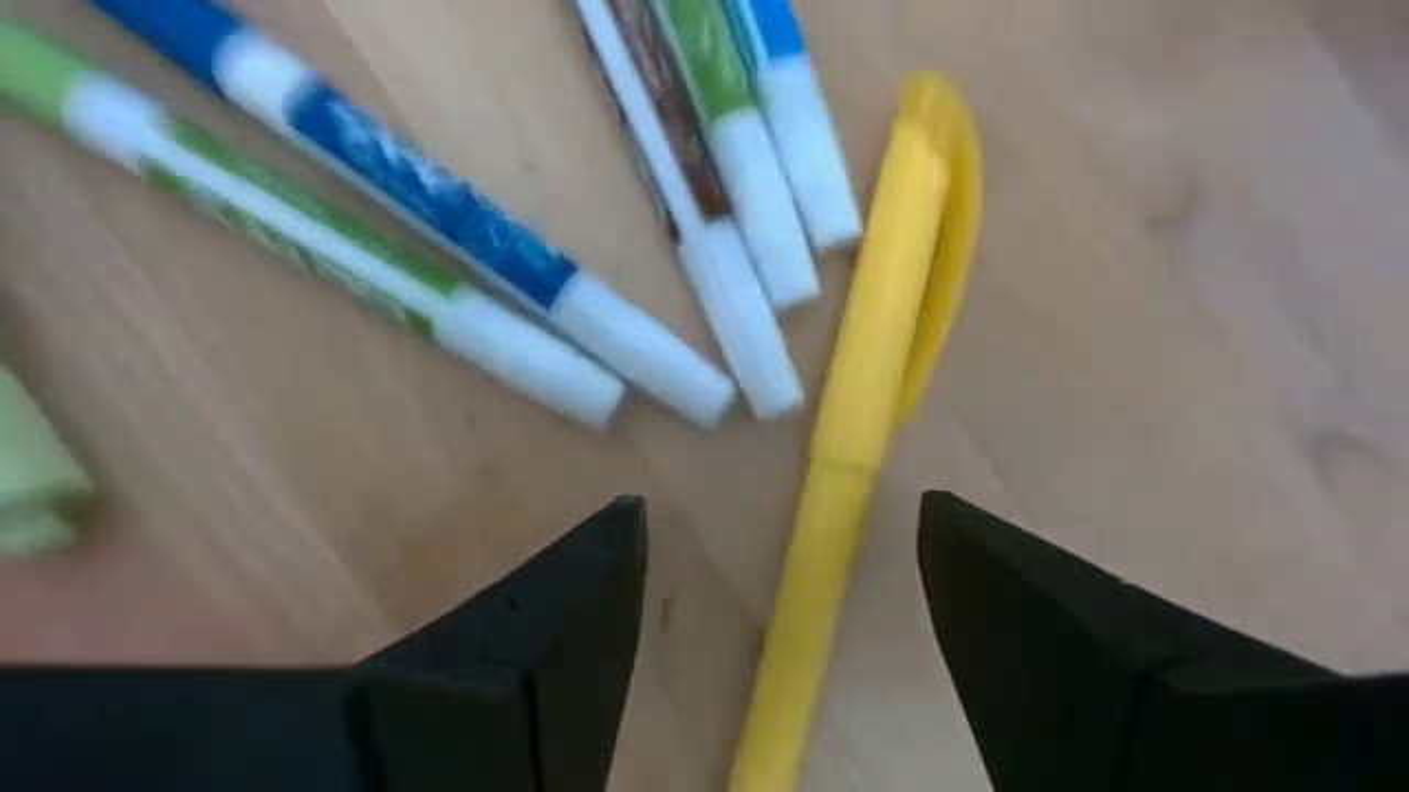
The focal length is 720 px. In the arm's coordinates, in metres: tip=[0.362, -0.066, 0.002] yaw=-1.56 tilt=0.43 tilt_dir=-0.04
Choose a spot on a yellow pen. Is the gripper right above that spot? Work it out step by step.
Yellow pen: pixel (848, 476)
Where the gripper would land: (776, 517)
Gap right in the picture ≈ 0.010 m
Gap up in the picture ≈ 0.007 m
Picture right, in the arm's axes = (cos(yaw), sin(yaw)) = (cos(-1.56), sin(-1.56)) = (0.011, -1.000)
Picture up, in the arm's axes = (-sin(yaw), cos(yaw)) = (1.000, 0.011)
Move = gap right × picture right + gap up × picture up = 0.010 × (0.011, -1.000) + 0.007 × (1.000, 0.011) = (0.007, -0.010) m
Target = tip + move = (0.362, -0.066) + (0.007, -0.010) = (0.369, -0.076) m
Length of the move = √(0.007² + (-0.010)²) = 0.012 m
Lined up (within 0.02 m)? 0.012 < 0.02, so yes
